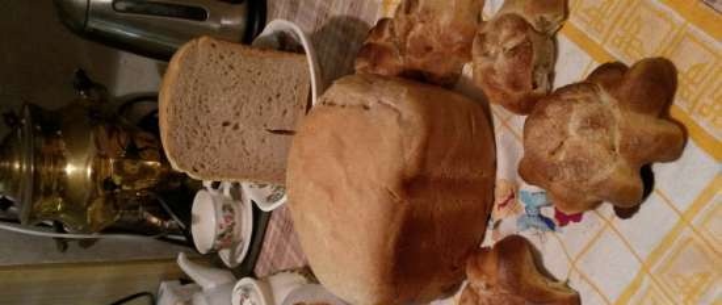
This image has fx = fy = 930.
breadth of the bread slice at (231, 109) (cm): 15.0
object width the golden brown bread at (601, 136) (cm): 12.5
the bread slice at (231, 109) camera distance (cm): 90.1
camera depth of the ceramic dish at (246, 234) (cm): 112.1
